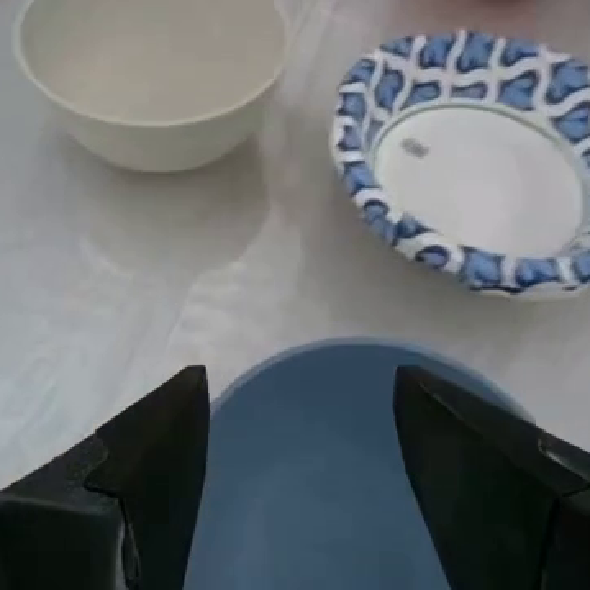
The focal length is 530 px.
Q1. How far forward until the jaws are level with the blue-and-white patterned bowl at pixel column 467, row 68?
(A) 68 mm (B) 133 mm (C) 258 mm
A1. C

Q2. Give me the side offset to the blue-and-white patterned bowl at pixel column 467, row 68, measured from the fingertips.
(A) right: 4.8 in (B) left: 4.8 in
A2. A

